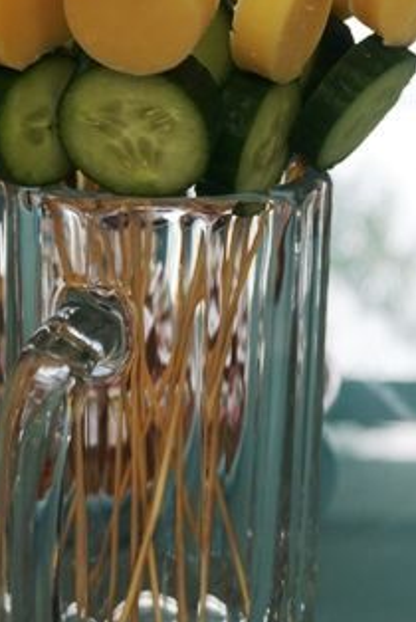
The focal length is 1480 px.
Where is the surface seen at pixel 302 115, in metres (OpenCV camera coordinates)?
(0.03, -0.07, 0.51)

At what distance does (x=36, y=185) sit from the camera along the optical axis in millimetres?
508

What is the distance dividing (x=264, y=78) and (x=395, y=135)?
42.9 inches

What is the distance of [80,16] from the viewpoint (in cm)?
45

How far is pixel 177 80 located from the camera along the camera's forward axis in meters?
0.48

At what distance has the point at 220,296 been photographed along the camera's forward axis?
0.53 meters

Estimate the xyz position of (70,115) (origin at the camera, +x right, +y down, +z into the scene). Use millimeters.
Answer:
(-45, -64, 481)

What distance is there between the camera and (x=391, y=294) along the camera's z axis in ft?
3.54

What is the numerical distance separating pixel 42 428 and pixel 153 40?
0.44 ft

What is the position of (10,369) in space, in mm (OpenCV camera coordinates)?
(-68, 20, 513)

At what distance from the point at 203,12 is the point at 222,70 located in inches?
2.2

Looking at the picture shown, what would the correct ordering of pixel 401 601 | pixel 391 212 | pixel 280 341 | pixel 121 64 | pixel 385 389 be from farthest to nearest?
pixel 391 212 > pixel 385 389 > pixel 401 601 > pixel 280 341 > pixel 121 64

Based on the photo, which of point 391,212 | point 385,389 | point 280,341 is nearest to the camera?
point 280,341

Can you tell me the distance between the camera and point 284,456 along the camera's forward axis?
1.86 feet

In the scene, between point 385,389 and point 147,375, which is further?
point 385,389

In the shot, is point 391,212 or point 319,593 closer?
point 319,593

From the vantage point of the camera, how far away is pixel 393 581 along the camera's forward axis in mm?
697

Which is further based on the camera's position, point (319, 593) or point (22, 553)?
point (319, 593)

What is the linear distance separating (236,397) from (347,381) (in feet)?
1.22

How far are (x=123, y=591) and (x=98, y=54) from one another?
0.68ft

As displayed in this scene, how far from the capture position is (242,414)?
0.55 meters

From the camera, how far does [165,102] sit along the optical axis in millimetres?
474

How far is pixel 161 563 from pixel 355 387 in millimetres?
377
